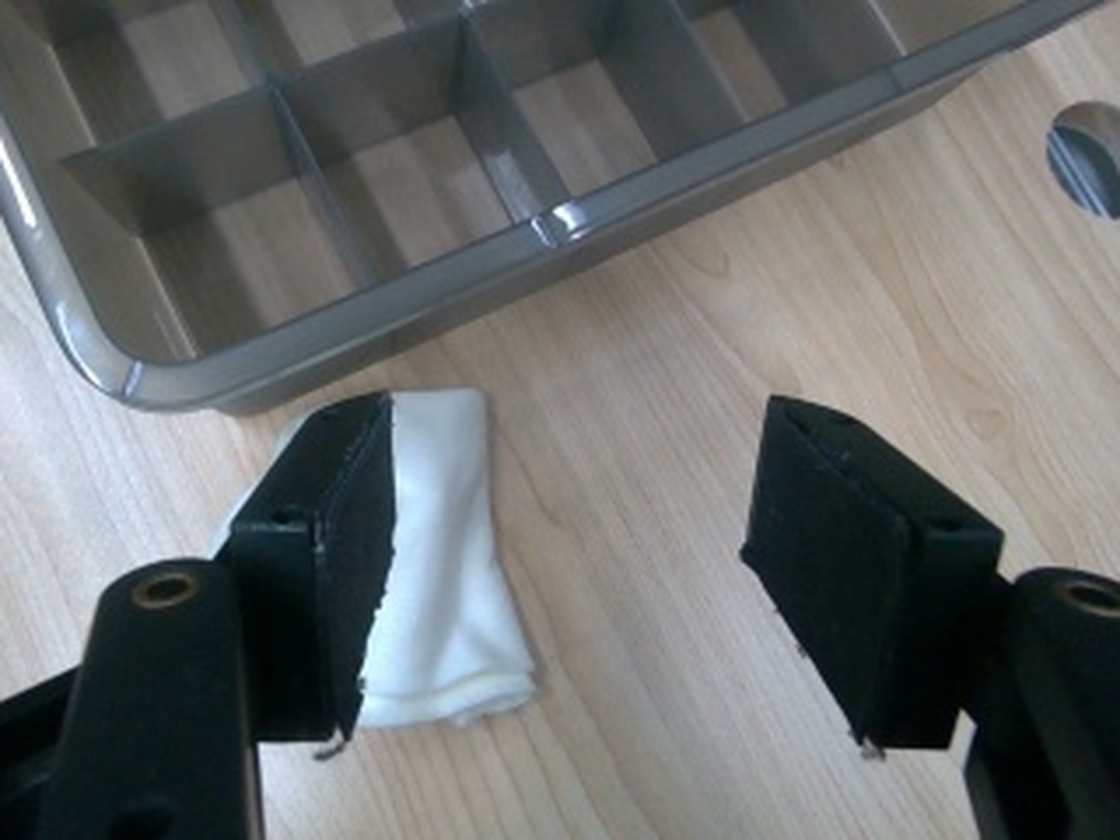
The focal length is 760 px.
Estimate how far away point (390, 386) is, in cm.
24.1
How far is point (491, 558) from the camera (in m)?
0.23
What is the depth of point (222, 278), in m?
0.24
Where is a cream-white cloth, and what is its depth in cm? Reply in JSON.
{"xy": [446, 673], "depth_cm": 20.4}
